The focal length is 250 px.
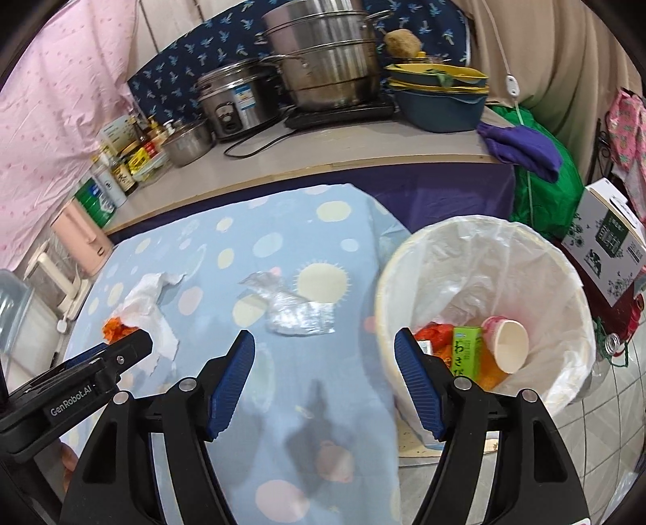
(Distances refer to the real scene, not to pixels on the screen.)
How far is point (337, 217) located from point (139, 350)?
0.307 m

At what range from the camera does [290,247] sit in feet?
1.109

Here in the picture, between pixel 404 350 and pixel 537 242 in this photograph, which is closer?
pixel 404 350

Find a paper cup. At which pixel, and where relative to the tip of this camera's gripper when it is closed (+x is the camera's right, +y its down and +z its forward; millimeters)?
(508,343), offset (243, 59, 127)

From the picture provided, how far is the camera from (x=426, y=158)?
0.381m

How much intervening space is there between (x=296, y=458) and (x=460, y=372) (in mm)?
274

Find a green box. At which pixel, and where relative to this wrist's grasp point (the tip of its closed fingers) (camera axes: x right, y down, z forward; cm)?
(468, 349), offset (21.3, 8.0, 18.6)

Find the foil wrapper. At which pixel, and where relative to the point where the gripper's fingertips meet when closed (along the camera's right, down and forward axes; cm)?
(300, 315), offset (-2.5, 0.8, 12.0)

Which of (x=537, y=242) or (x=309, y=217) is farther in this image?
(x=309, y=217)

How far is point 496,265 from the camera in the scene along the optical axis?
28.6 centimetres

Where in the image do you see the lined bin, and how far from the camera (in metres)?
[407,259], 0.269 metres

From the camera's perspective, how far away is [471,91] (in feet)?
1.069

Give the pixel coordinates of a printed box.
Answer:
(605, 242)

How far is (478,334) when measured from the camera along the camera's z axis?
0.316 meters

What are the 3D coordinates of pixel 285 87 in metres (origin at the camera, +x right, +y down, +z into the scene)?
(-0.103, -0.486, 0.524)

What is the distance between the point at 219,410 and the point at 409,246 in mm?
248

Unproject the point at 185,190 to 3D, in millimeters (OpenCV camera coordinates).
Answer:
(-349, -203, 535)

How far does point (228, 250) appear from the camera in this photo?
366 mm

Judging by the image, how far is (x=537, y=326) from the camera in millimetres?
241

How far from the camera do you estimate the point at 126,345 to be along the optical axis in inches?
4.44

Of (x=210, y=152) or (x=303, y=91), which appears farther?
(x=210, y=152)

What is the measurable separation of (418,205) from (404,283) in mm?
369
